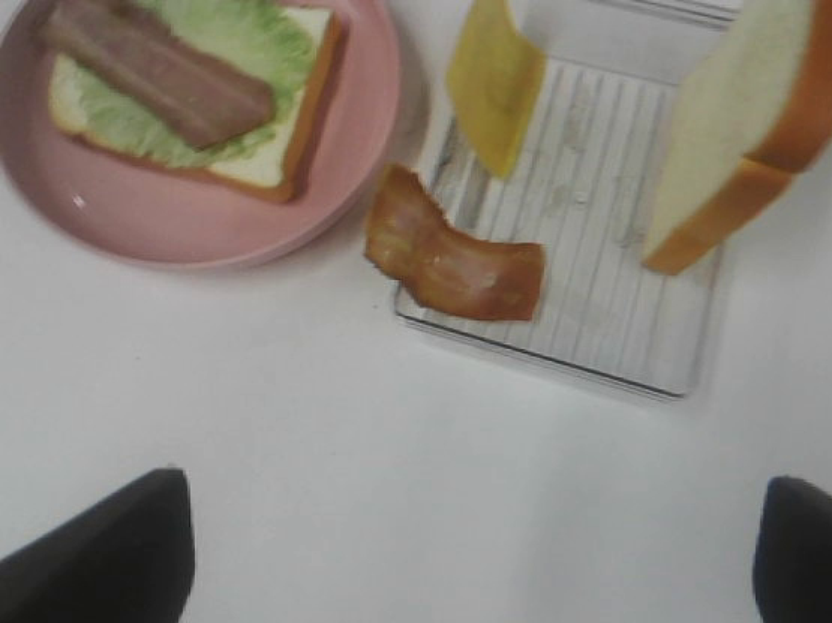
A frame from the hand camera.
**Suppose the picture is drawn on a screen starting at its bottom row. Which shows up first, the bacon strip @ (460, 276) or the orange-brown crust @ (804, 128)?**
the bacon strip

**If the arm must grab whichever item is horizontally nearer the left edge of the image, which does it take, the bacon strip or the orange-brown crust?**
the bacon strip

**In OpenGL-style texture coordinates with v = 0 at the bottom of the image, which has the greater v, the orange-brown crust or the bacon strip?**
the orange-brown crust

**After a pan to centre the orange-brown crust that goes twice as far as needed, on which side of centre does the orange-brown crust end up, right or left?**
left

